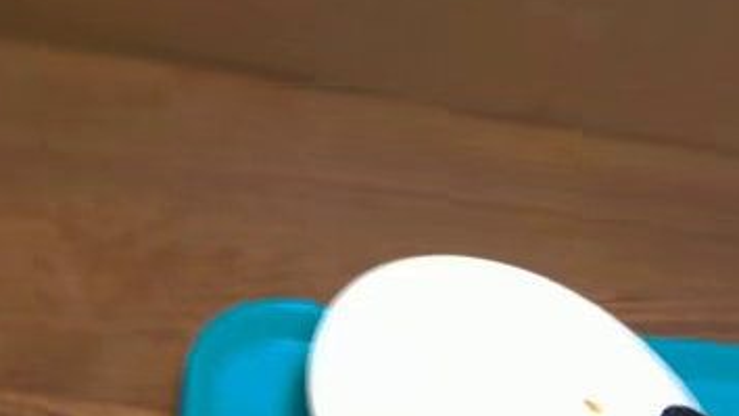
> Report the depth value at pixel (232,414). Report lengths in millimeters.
About 296 millimeters.
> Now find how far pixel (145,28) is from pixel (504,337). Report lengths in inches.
About 16 inches.
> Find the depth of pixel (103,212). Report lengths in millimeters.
About 394 millimeters.
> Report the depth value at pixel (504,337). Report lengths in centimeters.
About 36 centimeters.
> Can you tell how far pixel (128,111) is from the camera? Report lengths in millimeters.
About 498 millimeters.
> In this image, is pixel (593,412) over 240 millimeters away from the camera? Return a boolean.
True
